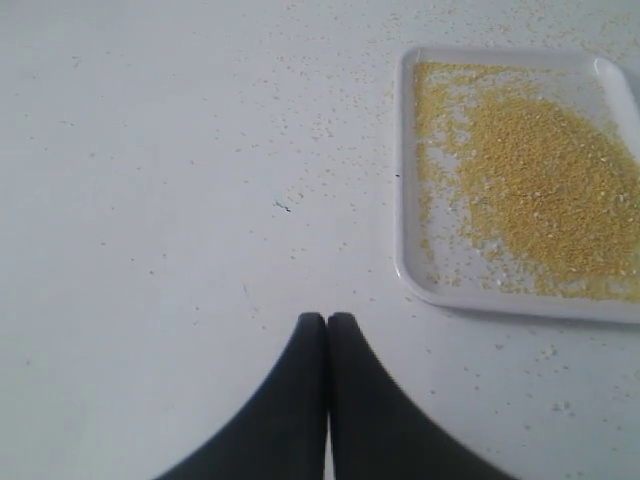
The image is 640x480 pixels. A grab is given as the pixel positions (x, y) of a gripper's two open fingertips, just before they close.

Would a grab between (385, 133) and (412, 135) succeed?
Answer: Yes

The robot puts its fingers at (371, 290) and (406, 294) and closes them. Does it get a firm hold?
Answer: No

